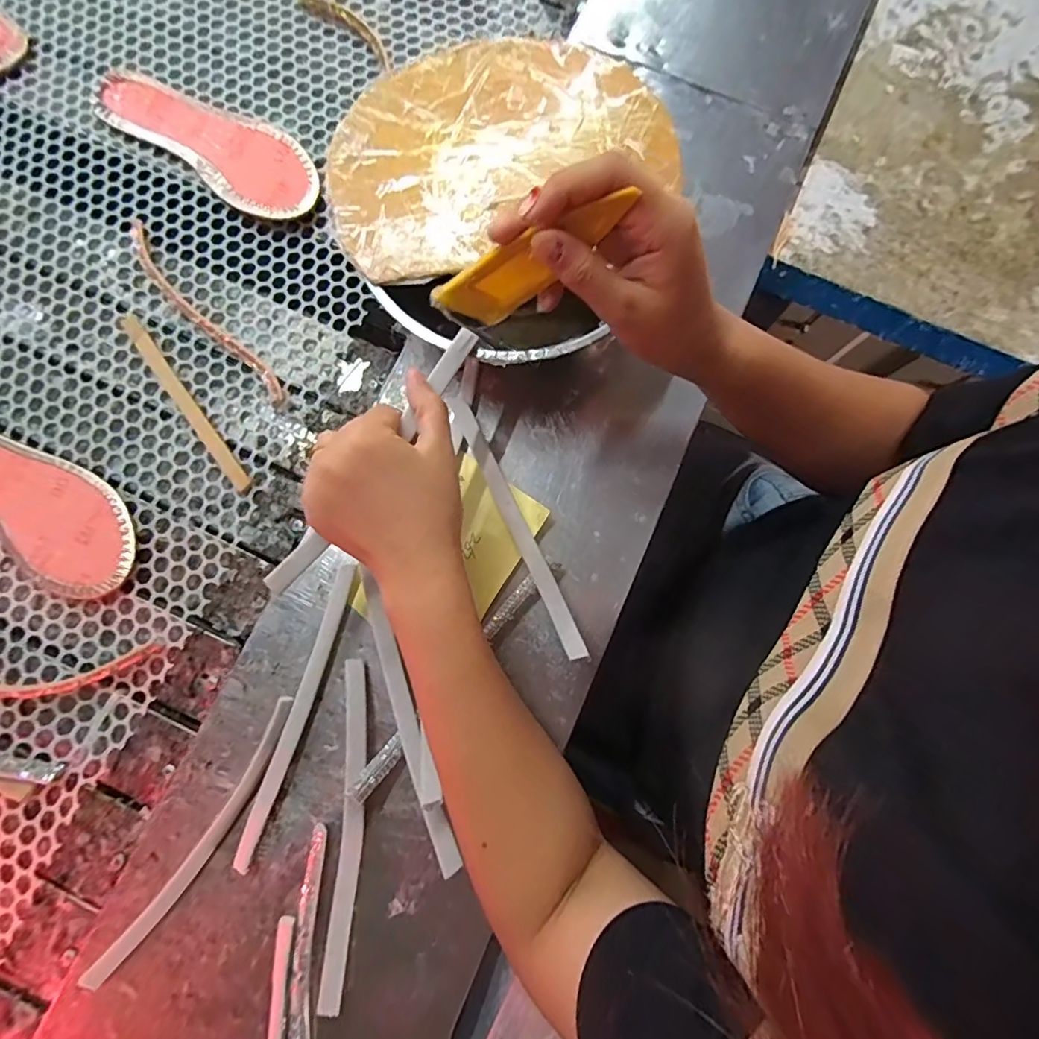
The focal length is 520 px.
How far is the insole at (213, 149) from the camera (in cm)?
46.3
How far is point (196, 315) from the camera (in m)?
0.431
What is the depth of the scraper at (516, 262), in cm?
27.2
